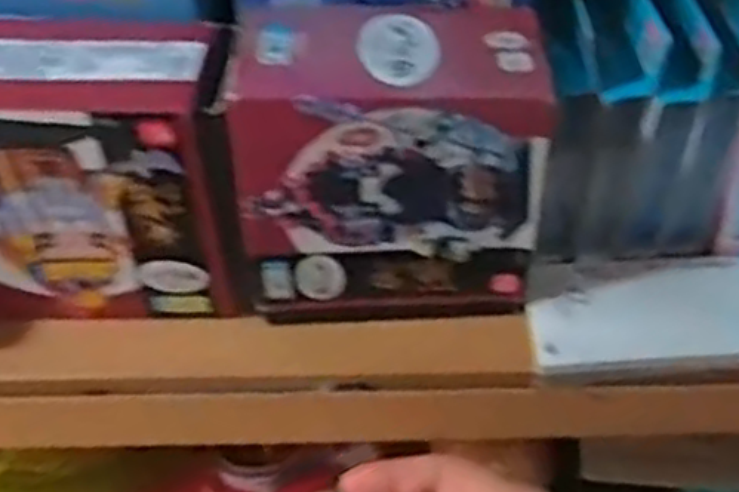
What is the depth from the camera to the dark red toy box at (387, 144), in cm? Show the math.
Edges: (220, 121), (557, 121)
Actual span across the line of sight: about 16.7 cm
Apparent span = 557 - 220 = 337 px
Focal length: about 950 px
Distance = focal length * actual span / apparent span = 950 * 16.7 / 337 = 47.1 cm
